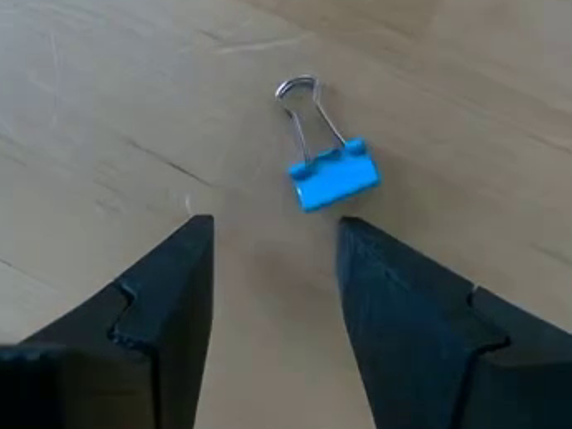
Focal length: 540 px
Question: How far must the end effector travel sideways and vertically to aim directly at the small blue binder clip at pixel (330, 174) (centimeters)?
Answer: Right by 1.0 centimeters, up by 1.3 centimeters

